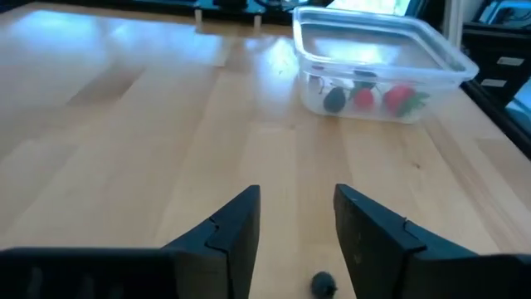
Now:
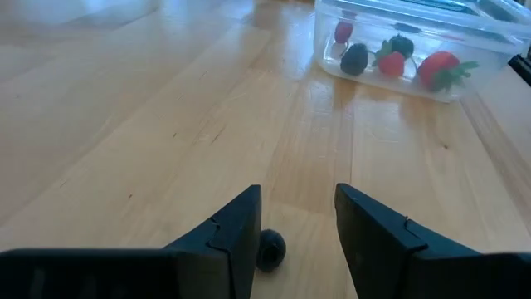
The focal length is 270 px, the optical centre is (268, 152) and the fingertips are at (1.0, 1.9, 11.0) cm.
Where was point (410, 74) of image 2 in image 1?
[379, 105]
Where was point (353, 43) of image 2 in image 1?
[331, 88]
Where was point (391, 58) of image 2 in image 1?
[363, 96]
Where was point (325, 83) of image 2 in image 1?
[313, 122]
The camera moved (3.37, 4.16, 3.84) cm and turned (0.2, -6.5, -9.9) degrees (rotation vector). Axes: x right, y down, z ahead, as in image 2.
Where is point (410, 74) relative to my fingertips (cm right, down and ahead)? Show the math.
Match in image 1: (379, 105)
Lens distortion: small
Corrected for the turn = (379, 105) rotated by (-0.2, 6.5, 9.9) degrees = (423, 127)
Shift in y = 127 - 74 = 53 px
Pixels from centre = 127 - 152 = -25 px
Depth = (focal length * move down - pixels from centre * move ahead) / shift = (270 * 4.16 - (-25) * 3.84) / 53 = (1123.2 - (-96)) / 53 = 1219.2 / 53 = 23.0 cm
Right of the camera ≈ 12.3 cm
Down from the camera ≈ -6.7 cm
Offset = (right, down, depth) - fingertips = (12.3, -6.7, 23.0) - (1.0, 1.9, 11.0) = (11.3, -8.6, 12.0) cm
Between the fingers? no
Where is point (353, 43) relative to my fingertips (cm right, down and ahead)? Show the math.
Match in image 1: (331, 88)
Lens distortion: small
Corrected for the turn = (331, 88) rotated by (-0.2, 6.5, 9.9) degrees = (375, 102)
Shift in y = 102 - 43 = 59 px
Pixels from centre = 102 - 152 = -50 px
Depth = (focal length * move down - pixels from centre * move ahead) / shift = (270 * 4.16 - (-50) * 3.84) / 59 = (1123.2 - (-192)) / 59 = 1315.2 / 59 = 22.3 cm
Right of the camera = (x - centre x) * depth / focal length = (353 - 268) * 22.3 / 270 = 7.0 cm
Down from the camera = (y - centre y) * depth / focal length = (43 - 152) * 22.3 / 270 = -9.0 cm
Offset = (right, down, depth) - fingertips = (7.0, -9.0, 22.3) - (1.0, 1.9, 11.0) = (6.0, -10.9, 11.3) cm
Between the fingers? no
